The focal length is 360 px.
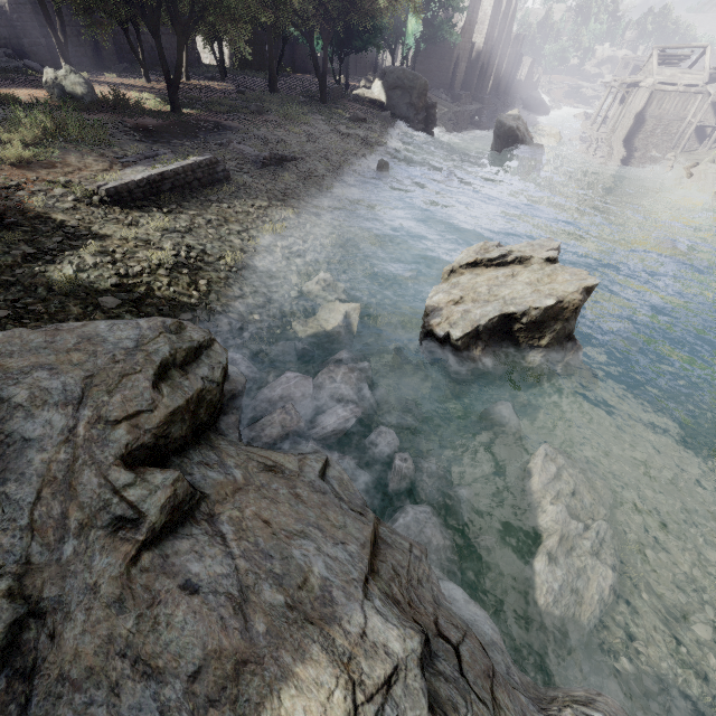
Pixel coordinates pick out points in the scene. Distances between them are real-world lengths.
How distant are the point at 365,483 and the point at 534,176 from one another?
25.8 metres

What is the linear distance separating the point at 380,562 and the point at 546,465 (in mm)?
3431

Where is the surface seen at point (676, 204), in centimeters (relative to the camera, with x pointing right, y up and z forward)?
(2120, 1025, 2384)

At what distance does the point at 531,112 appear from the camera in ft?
209

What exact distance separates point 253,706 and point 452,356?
18.1 ft

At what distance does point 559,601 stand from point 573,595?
0.85ft

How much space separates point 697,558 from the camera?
538 centimetres

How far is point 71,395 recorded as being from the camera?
3547mm

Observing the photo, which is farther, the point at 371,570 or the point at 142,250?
the point at 142,250

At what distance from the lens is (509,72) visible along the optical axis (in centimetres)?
6788

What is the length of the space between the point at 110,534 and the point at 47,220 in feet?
23.1

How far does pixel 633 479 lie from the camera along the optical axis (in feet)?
21.0

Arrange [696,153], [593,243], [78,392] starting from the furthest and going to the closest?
1. [696,153]
2. [593,243]
3. [78,392]

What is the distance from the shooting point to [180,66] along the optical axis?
43.9 feet

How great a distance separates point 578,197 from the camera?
23281mm

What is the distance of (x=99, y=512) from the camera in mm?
2803

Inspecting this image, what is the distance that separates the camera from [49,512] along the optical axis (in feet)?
9.15

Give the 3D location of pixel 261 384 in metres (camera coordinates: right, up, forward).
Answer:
(-1.65, -0.45, 6.09)

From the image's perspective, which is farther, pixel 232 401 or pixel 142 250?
pixel 142 250

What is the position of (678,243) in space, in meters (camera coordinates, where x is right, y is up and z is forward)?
(12.67, 4.53, 14.15)

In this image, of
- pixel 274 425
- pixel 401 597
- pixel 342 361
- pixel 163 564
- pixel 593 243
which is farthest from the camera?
pixel 593 243

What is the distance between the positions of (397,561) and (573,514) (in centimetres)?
331

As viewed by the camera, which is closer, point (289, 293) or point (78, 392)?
point (78, 392)
